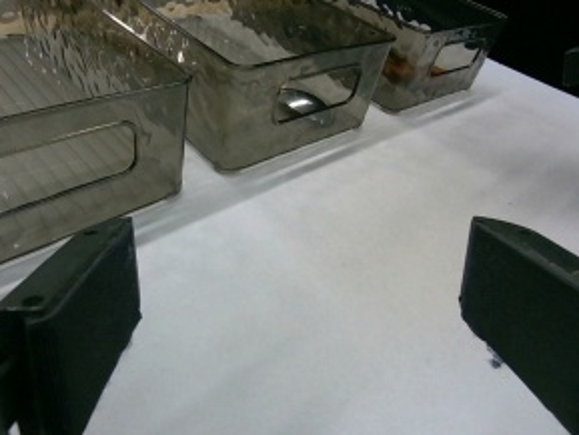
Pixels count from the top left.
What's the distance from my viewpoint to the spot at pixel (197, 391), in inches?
approx. 7 in
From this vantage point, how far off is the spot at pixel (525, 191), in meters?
approx. 0.35 m
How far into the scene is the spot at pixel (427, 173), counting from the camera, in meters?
approx. 0.34 m
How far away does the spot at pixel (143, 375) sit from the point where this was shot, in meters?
approx. 0.18 m
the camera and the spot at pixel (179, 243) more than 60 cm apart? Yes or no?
no
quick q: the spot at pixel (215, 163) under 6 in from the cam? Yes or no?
no
